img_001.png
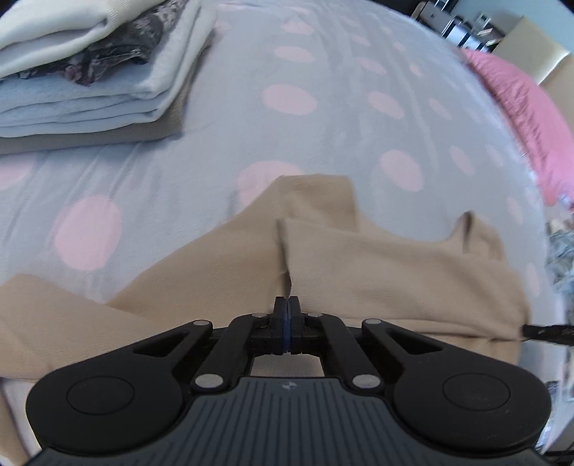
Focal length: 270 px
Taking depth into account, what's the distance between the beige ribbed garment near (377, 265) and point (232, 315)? 13.2cm
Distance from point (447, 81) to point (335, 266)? 75.5cm
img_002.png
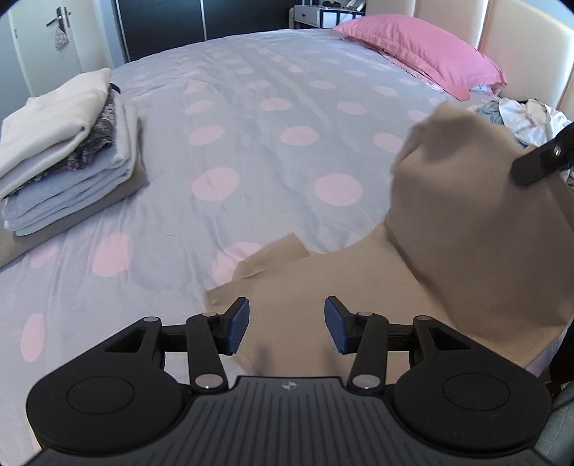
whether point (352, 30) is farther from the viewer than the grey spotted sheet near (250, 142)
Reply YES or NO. YES
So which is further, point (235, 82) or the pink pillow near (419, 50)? the pink pillow near (419, 50)
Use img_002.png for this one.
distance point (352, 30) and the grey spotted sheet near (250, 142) 104.9cm
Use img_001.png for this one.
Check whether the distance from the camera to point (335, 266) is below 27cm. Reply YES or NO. YES
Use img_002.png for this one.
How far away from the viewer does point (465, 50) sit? 69.6cm
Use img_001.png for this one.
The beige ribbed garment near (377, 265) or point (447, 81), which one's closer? the beige ribbed garment near (377, 265)
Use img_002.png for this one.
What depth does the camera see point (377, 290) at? 23.6cm
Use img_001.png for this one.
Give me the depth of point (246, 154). 26.1cm
